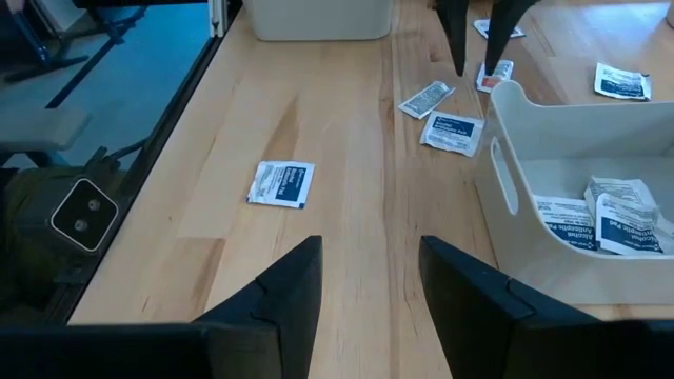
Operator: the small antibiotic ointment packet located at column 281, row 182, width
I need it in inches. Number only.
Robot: 1.9
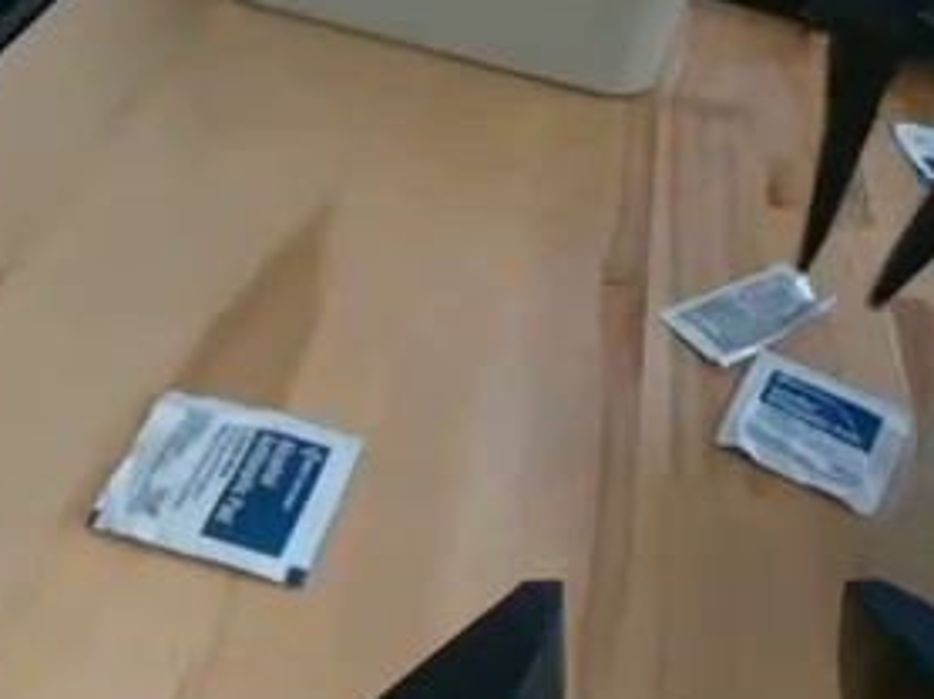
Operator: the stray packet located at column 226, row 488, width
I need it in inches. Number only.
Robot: 2.0
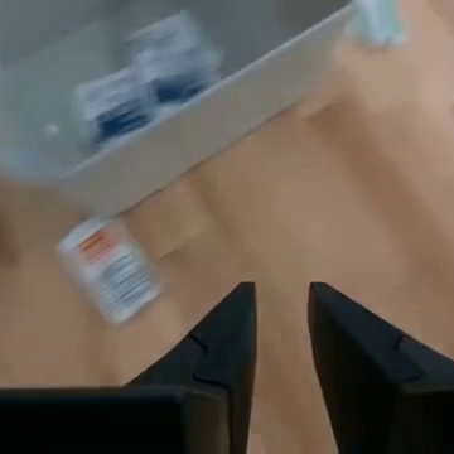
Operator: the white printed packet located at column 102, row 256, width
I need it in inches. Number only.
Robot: 1.5
